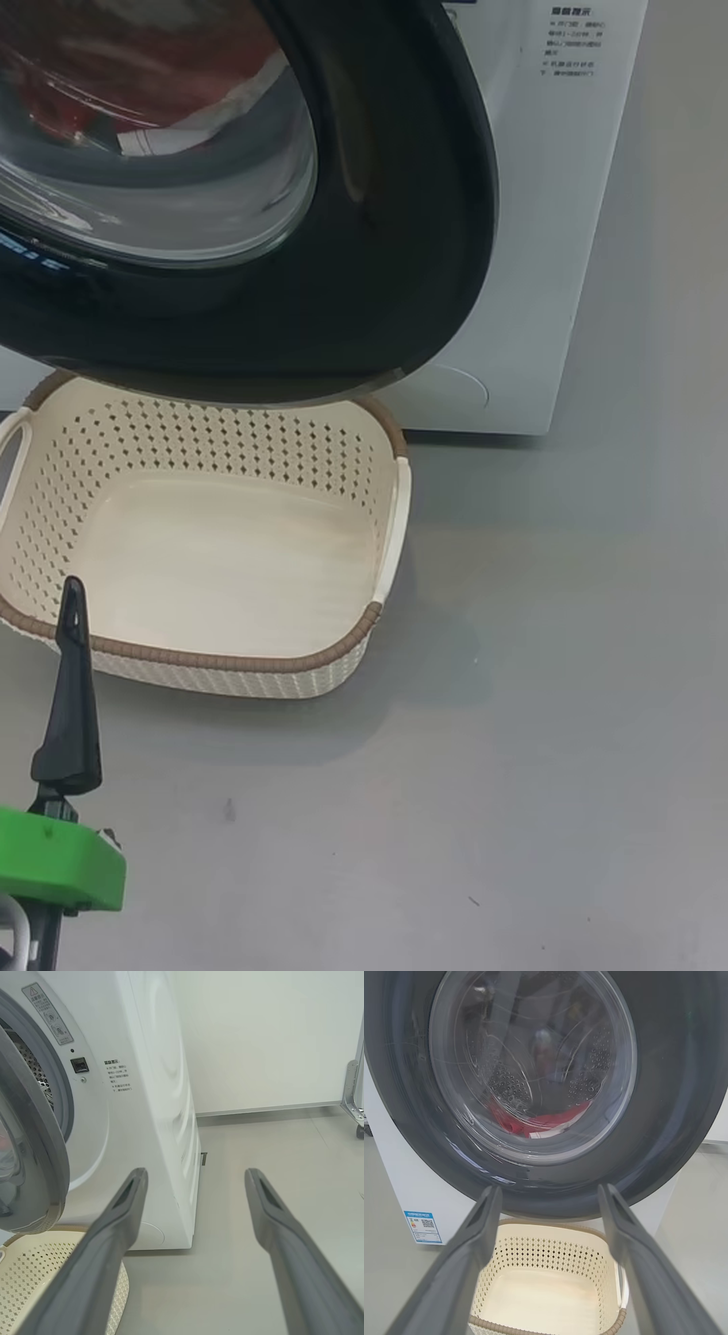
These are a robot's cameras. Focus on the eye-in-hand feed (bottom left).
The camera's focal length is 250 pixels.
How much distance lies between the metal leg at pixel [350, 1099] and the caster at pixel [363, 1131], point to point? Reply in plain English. The real-world distance between the metal leg at pixel [350, 1099] and the caster at pixel [363, 1131] is approximately 0.167 m.
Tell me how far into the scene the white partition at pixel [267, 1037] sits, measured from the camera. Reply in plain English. The camera depth at the white partition at pixel [267, 1037] is 0.879 m.
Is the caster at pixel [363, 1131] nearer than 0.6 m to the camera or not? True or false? False
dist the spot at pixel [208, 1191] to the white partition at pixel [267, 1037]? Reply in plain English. The distance of the spot at pixel [208, 1191] from the white partition at pixel [267, 1037] is about 0.568 m.
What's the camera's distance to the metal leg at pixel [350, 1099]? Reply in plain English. The metal leg at pixel [350, 1099] sits 0.979 m from the camera.
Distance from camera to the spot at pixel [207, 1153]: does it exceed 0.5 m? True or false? True
